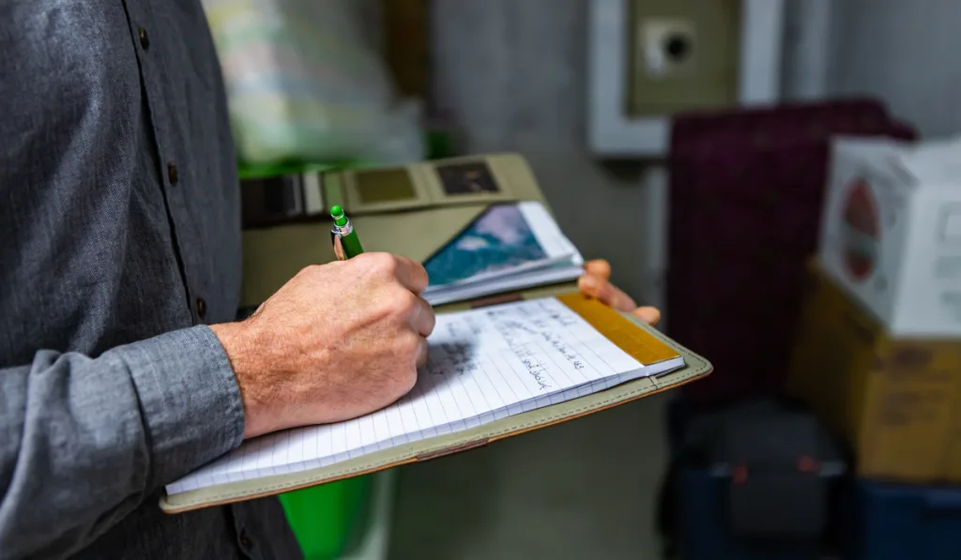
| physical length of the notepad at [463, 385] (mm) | 270 |
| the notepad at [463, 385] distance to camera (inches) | 20.7 |
